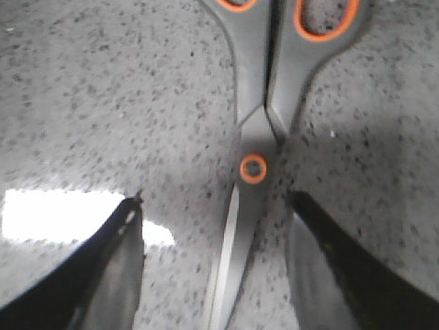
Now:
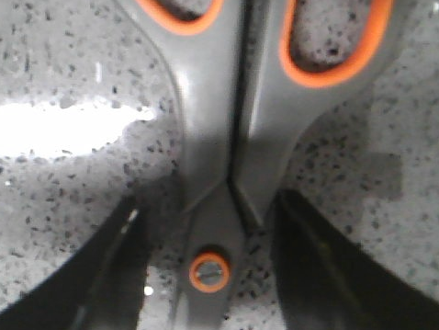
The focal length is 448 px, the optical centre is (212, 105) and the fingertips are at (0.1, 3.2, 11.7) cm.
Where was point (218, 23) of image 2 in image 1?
[256, 4]
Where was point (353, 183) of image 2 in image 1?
[348, 114]
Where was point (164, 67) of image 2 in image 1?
[224, 36]
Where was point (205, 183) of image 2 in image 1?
[250, 105]
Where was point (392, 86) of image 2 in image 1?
[368, 48]
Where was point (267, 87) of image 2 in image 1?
[287, 42]
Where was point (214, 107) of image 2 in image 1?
[255, 57]
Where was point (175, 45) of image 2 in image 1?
[231, 18]
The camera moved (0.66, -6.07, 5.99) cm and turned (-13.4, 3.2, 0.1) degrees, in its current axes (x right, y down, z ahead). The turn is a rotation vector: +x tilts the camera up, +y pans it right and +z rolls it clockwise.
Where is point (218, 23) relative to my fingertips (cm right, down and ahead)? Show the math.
Match in image 1: (256, 4)
Lens distortion: small
Corrected for the turn = (256, 4) rotated by (13.4, -3.2, -0.1) degrees = (233, -114)
Parallax in y = -114 - 23 = -137 px
Pixels from centre = -114 - 105 = -219 px
Depth = (focal length · move down - pixels from centre · move ahead) / parallax = (448 · (-6.07) - (-219) · 5.99) / (-137) = (-2719.36 - (-1311.81)) / (-137) = -1407.55 / (-137) = 10.3 cm
Right of the camera = (x - centre x) · depth / focal length = (218 - 212) · 10.3 / 448 = 0.1 cm
Down from the camera = (y - centre y) · depth / focal length = (23 - 105) · 10.3 / 448 = -1.9 cm
From the fingertips = (right, down, depth) - fingertips = (0.1, -1.9, 10.3) - (0.1, 3.2, 11.7) = (0.0, -5.1, -1.4) cm
Between the fingers? no
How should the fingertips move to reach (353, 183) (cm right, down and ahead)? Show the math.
Match in image 1: (348, 114)
Lens distortion: small
Corrected for the turn = (348, 114) rotated by (13.4, -3.2, -0.1) degrees = (324, 8)
Parallax in y = 8 - 183 = -175 px
Pixels from centre = 8 - 105 = -97 px
Depth = (focal length · move down - pixels from centre · move ahead) / parallax = (448 · (-6.07) - (-97) · 5.99) / (-175) = (-2719.36 - (-581.03)) / (-175) = -2138.33 / (-175) = 12.2 cm
Right of the camera = (x - centre x) · depth / focal length = (353 - 212) · 12.2 / 448 = 3.8 cm
Down from the camera = (y - centre y) · depth / focal length = (183 - 105) · 12.2 / 448 = 2.1 cm
From the fingertips = (right, down, depth) - fingertips = (3.8, 2.1, 12.2) - (0.1, 3.2, 11.7) = (3.7, -1.1, 0.5) cm
Between the fingers? maybe
